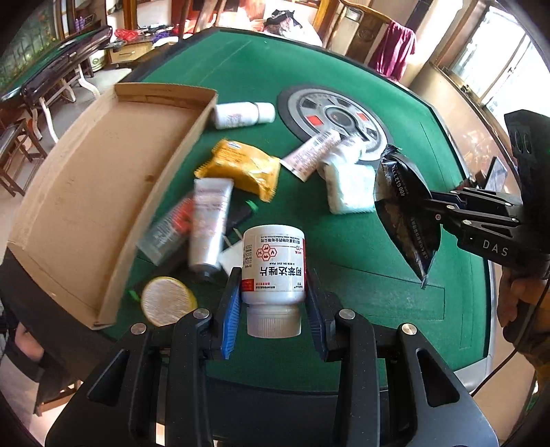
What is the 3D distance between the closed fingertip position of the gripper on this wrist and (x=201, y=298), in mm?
89

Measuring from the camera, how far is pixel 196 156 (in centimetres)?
24.5

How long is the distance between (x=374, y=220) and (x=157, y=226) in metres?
0.257

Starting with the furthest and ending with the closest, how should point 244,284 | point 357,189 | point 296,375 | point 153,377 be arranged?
point 357,189 → point 296,375 → point 244,284 → point 153,377

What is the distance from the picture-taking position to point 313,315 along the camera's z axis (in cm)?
8.8

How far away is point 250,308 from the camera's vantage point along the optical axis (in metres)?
0.102

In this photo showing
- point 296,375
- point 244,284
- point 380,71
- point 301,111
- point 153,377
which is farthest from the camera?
point 380,71

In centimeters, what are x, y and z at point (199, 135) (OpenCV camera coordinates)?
(-10.0, -12.6, 25.4)

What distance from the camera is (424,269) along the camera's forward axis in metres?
0.145

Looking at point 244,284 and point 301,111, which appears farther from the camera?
point 301,111

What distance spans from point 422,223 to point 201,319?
169 mm

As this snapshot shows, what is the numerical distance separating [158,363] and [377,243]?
25.4 cm

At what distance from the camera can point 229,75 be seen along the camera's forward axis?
36.1 centimetres

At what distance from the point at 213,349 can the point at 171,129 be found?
297mm

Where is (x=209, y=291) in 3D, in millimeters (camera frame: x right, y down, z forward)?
(-59, 59, 186)

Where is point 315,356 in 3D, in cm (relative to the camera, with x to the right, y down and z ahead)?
(4.1, 12.4, 17.5)

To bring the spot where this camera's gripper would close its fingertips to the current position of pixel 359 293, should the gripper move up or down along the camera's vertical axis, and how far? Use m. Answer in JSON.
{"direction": "down", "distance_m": 0.036}

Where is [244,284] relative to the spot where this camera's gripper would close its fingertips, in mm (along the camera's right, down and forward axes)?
(-14, -6, -26)

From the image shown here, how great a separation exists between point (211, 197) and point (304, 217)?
10.4 centimetres

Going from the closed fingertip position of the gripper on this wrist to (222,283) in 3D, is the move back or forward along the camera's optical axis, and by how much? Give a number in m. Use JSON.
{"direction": "forward", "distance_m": 0.060}

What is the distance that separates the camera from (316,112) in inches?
13.25

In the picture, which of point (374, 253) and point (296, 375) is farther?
point (374, 253)

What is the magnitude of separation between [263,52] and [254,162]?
1.636 feet

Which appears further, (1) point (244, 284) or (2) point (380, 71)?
(2) point (380, 71)

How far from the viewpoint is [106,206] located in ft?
0.639

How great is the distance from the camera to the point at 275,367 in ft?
0.544

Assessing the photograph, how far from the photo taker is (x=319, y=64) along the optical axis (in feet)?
1.543
